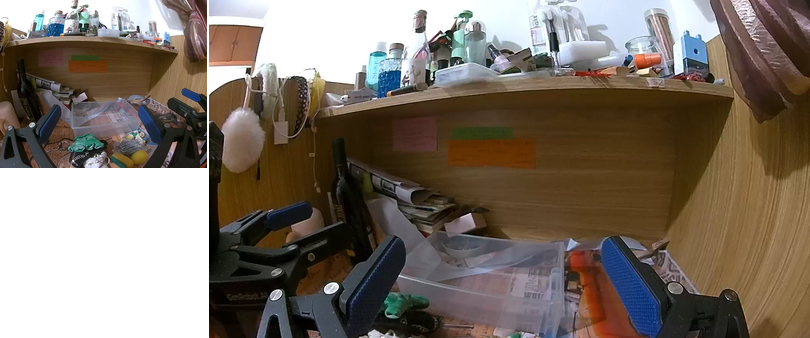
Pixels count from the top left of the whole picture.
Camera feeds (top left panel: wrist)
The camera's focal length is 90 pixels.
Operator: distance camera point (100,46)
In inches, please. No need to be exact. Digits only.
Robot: 15
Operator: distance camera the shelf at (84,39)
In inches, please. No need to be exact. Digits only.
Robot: 9
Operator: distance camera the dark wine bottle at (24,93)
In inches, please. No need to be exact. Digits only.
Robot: 9
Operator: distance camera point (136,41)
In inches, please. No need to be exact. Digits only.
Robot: 11
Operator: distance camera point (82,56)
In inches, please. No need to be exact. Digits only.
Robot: 18
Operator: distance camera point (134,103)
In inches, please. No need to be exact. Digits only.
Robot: 23
